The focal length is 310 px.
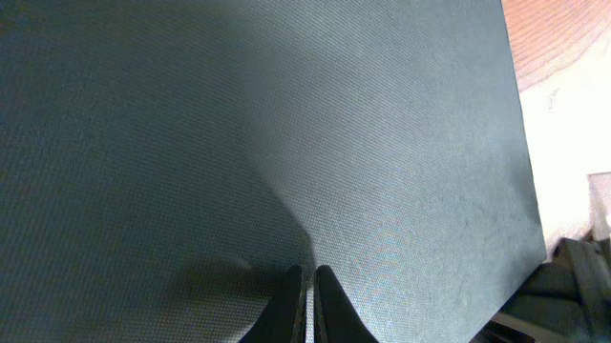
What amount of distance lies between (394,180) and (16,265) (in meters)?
0.115

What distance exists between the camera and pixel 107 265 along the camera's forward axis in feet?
0.241

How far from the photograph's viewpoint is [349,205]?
0.359ft

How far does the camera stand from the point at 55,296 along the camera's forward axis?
69 millimetres

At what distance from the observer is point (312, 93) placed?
0.103m

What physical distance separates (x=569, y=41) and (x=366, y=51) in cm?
34.1

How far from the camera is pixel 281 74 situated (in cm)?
9.7

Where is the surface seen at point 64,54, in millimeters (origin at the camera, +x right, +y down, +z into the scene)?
(-56, -27, 70)

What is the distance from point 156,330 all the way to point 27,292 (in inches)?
1.13

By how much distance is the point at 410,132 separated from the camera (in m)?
0.132

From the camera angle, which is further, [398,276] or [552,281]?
[552,281]

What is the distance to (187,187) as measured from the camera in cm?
8.2

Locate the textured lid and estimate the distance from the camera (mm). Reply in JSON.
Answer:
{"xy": [285, 124], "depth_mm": 98}

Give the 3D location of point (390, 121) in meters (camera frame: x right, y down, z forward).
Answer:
(0.033, -0.021, 0.125)

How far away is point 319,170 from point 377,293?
0.171ft

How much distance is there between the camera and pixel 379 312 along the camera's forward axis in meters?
0.115

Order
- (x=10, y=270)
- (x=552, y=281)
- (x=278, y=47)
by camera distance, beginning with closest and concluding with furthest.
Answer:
(x=10, y=270) → (x=278, y=47) → (x=552, y=281)

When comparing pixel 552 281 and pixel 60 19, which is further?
pixel 552 281
